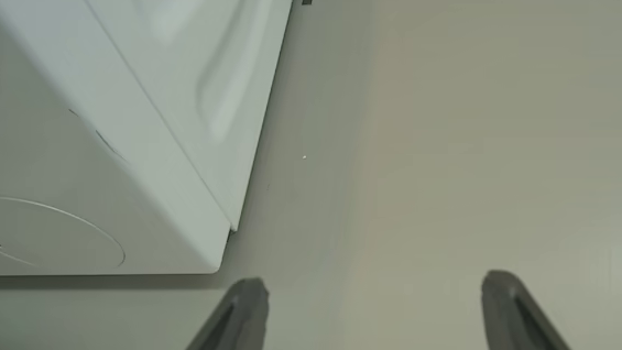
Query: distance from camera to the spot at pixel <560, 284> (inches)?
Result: The spot at pixel <560, 284> sits about 13.7 in away.
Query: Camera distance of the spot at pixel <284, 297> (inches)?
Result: 16.0 in from the camera.
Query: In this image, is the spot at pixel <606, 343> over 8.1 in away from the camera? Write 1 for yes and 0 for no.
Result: 1
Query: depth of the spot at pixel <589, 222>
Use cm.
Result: Estimated at 37.2 cm.
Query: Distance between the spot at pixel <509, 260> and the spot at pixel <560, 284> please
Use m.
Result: My estimate is 0.039 m.
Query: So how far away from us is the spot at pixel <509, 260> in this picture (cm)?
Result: Its depth is about 36.9 cm.
